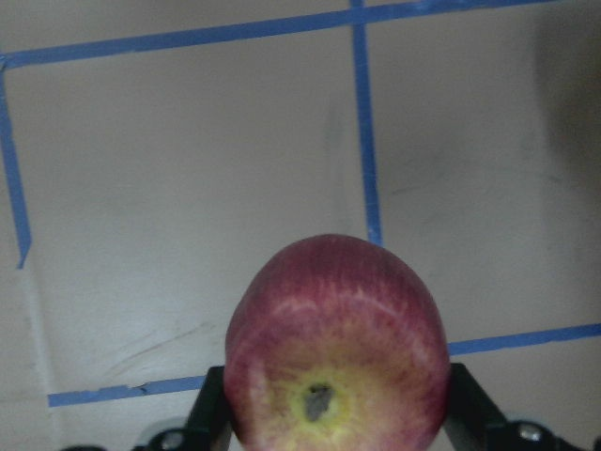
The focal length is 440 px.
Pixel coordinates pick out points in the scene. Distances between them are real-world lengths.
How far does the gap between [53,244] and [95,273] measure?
3.5cm

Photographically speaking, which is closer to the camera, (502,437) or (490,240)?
(502,437)

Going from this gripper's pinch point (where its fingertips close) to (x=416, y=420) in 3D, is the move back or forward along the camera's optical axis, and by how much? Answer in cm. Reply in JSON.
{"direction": "back", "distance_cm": 3.4}

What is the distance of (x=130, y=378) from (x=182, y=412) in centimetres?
4.6

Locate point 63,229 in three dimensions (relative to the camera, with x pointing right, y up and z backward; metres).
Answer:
(-0.166, -0.003, -0.304)

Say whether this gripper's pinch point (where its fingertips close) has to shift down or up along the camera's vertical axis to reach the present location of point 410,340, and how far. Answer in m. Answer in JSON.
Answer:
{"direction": "up", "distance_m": 0.025}

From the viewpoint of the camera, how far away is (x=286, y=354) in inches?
4.93

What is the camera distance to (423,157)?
0.995 ft

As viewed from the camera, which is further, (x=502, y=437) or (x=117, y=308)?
(x=117, y=308)

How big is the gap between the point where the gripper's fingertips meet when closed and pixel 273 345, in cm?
4.6

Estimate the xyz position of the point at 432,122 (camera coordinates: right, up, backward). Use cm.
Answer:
(8.9, 7.1, -30.0)

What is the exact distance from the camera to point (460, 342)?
32.1cm

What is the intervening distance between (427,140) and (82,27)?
0.798ft

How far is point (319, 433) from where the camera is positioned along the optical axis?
0.13m

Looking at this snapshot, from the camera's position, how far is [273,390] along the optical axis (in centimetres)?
12.5

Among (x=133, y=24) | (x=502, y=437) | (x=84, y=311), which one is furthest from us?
(x=84, y=311)

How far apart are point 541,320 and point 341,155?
191mm

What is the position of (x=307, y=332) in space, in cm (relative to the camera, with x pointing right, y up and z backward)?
(0.1, -3.0, -12.5)

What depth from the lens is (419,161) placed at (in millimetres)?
303

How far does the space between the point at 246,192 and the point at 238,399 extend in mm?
192

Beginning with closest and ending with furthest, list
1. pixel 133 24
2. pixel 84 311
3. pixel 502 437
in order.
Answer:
1. pixel 502 437
2. pixel 133 24
3. pixel 84 311

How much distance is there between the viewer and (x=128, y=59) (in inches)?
11.42

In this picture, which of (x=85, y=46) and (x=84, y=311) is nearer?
(x=85, y=46)

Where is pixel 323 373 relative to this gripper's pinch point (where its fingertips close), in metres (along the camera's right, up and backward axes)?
(-0.006, 0.015, 0.035)

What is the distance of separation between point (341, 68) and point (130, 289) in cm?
21.3

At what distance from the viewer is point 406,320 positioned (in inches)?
5.02

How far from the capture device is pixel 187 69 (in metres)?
0.29
